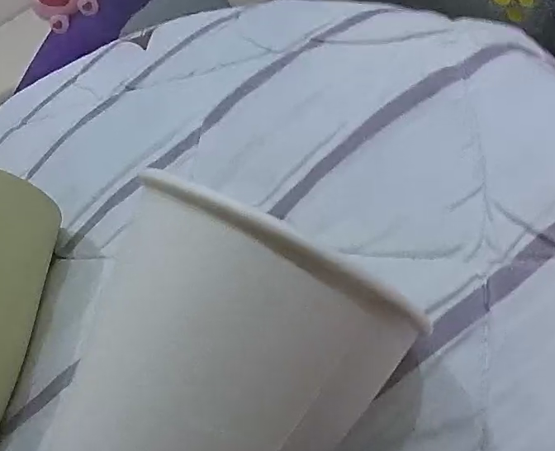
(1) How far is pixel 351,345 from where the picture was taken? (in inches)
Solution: ~3.4 in
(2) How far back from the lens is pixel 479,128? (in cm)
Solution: ~15.2 cm
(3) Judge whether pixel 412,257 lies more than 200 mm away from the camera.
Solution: No
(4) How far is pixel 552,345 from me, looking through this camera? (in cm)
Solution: ~11.0 cm
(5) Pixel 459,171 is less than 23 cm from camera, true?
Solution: Yes
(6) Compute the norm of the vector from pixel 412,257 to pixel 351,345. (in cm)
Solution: ~5.9 cm
